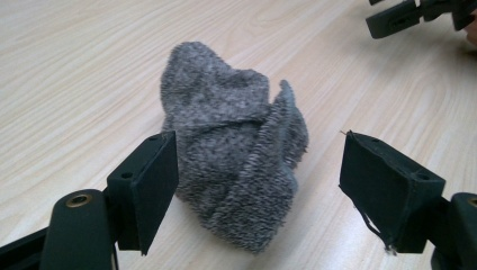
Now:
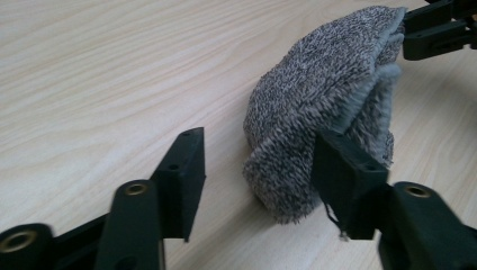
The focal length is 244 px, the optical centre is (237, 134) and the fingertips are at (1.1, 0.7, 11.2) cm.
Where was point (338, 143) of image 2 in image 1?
[135, 196]
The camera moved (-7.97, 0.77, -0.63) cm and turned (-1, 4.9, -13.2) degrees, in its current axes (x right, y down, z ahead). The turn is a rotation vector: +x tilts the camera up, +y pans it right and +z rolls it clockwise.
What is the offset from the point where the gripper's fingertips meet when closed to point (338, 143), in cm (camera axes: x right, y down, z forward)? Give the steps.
Same point in image 1: (135, 196)
Lens distortion: small
Corrected for the turn = (135, 196) rotated by (1, -4.9, 13.2) degrees = (98, 166)
Parallax in x = 98 - 338 = -240 px
Pixels from centre = 98 - 237 = -139 px
Depth = (focal length * move right - pixels from centre * move ahead) / parallax = (244 * (-7.97) - (-139) * (-0.63)) / (-240) = (-1944.68 - 87.57) / (-240) = -2032.25 / (-240) = 8.5 cm
Right of the camera = (x - centre x) * depth / focal length = (338 - 237) * 8.5 / 244 = 3.5 cm
Down from the camera = (y - centre y) * depth / focal length = (143 - 134) * 8.5 / 244 = 0.3 cm
Offset = (right, down, depth) - fingertips = (3.5, 0.3, 8.5) - (1.1, 0.7, 11.2) = (2.4, -0.4, -2.7) cm
Would the fingertips close on that exact spot? maybe
